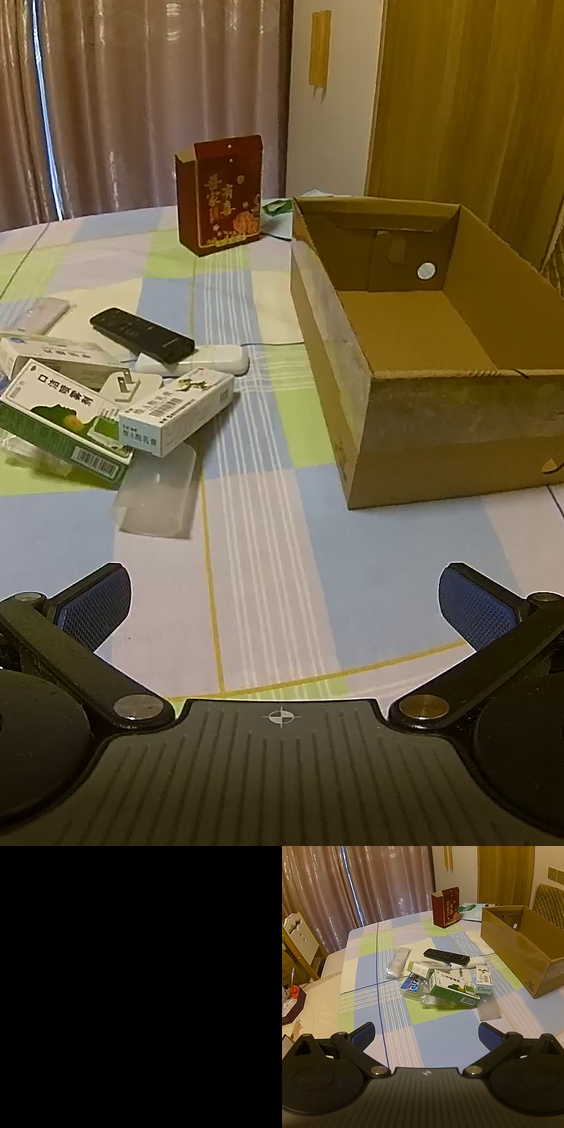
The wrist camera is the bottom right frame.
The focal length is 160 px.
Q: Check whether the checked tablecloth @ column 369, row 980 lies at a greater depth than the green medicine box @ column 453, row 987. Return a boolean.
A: true
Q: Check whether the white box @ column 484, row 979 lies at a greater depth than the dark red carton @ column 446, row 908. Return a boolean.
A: false
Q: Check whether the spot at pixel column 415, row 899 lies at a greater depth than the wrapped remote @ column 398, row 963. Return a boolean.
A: true
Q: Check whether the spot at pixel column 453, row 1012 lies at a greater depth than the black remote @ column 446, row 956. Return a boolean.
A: false
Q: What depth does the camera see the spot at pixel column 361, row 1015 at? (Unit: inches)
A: approximately 15.6 in
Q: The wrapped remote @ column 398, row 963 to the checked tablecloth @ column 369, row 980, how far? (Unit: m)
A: approximately 0.104 m
